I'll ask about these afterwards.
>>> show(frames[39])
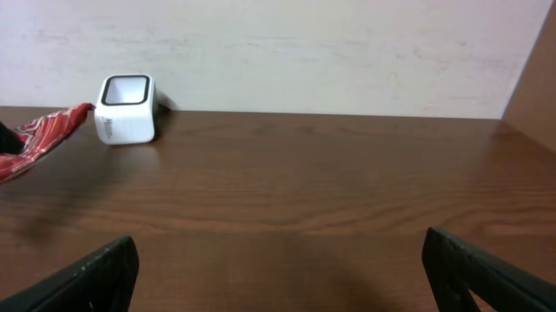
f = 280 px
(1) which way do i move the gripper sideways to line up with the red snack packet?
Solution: left
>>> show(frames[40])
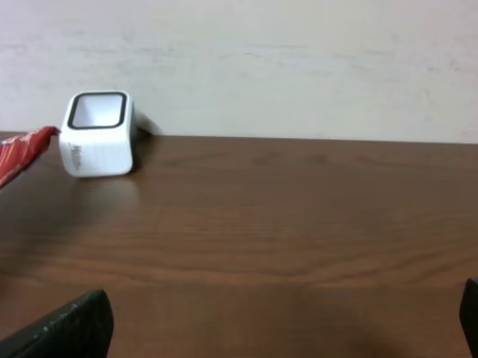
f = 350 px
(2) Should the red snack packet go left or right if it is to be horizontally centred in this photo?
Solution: right
